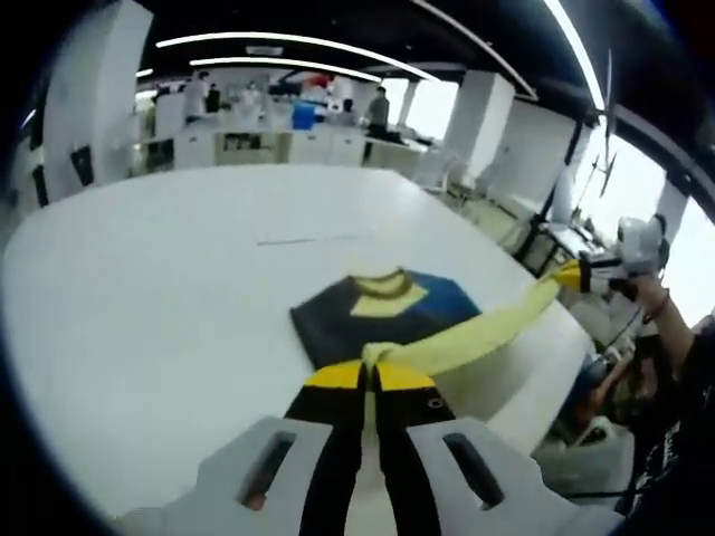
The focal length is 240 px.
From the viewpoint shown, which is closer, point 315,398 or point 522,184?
point 315,398

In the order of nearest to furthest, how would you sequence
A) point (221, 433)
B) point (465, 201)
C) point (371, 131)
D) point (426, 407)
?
point (426, 407) → point (221, 433) → point (371, 131) → point (465, 201)

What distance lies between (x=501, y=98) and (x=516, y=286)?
4.601 m

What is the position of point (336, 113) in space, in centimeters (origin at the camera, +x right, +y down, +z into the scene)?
(-57.1, -286.6, 389.2)

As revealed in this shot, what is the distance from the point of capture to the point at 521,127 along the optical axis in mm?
3603

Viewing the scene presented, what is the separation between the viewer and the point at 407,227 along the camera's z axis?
682 mm

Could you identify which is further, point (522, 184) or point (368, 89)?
point (368, 89)

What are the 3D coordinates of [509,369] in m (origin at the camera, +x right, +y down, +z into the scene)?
(0.253, 0.189, 0.331)

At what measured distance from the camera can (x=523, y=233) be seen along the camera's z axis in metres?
1.900

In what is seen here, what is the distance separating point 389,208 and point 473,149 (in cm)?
394.6

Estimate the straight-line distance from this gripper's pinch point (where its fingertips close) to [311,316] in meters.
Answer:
0.229

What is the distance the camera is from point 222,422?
182 millimetres

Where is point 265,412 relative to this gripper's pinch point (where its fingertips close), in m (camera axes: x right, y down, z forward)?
(-0.112, 0.121, 0.087)

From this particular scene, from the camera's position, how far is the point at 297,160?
2.116m

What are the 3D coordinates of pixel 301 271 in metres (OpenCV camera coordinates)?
(-0.120, 0.018, 0.423)

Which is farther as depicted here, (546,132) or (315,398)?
(546,132)

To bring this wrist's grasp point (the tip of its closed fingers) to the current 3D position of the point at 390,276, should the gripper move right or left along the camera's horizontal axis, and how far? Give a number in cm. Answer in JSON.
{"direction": "right", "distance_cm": 5.0}

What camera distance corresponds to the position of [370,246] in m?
0.546

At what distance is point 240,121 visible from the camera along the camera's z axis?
1.679m

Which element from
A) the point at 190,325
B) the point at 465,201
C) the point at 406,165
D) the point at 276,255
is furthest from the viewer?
the point at 465,201

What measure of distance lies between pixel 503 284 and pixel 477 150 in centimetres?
415.5

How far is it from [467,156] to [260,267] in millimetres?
4463

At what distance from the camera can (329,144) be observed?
2.174 m

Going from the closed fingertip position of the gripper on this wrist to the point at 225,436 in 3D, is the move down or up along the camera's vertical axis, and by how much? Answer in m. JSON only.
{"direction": "down", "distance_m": 0.139}

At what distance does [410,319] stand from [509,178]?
16.625ft

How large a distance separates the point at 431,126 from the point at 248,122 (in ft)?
14.942

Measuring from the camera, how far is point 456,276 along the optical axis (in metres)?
0.531
